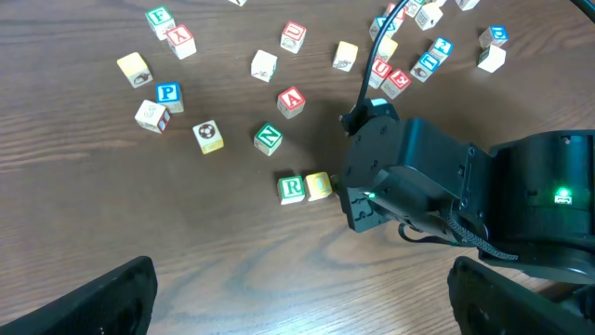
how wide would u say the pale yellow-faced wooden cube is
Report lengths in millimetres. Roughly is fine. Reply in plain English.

In reality, the pale yellow-faced wooden cube is 33 millimetres wide.

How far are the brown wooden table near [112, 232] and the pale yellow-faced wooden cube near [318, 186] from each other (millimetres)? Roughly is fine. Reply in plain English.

The Euclidean distance from the brown wooden table to the pale yellow-faced wooden cube measures 263 millimetres.

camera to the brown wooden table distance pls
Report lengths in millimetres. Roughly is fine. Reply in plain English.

The brown wooden table lies at roughly 368 millimetres from the camera.

